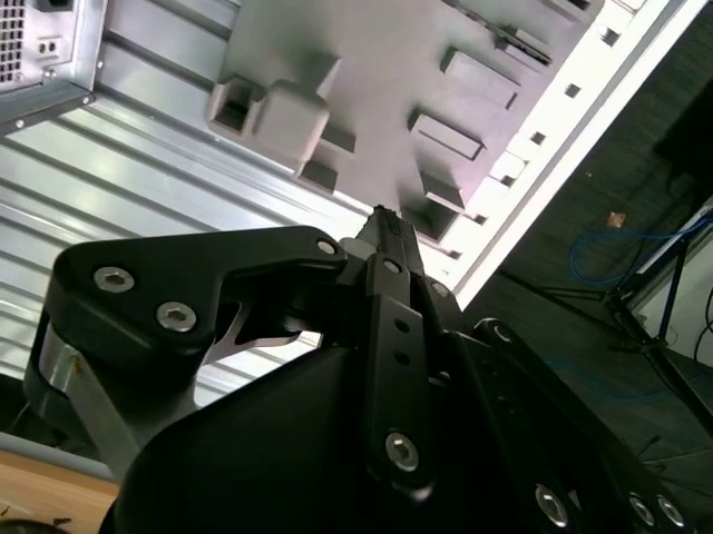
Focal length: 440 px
1. the spot at pixel (x=136, y=37) or the spot at pixel (x=177, y=208) nearer to camera
That's the spot at pixel (x=136, y=37).
2. What's the range from the camera to the spot at pixel (x=368, y=348)? Give it in meters.
I'd say 0.086 m.
3. Between the spot at pixel (x=621, y=397) and the spot at pixel (x=553, y=230), what's closest to the camera?
Going with the spot at pixel (x=553, y=230).
4. Figure out whether the spot at pixel (x=65, y=412) or the spot at pixel (x=681, y=197) is nearer the camera.
It looks like the spot at pixel (x=65, y=412) is nearer.
5. Please give distance of the spot at pixel (x=368, y=348) from the spot at pixel (x=177, y=208). Give it in meters.
About 0.345 m, straight-line.
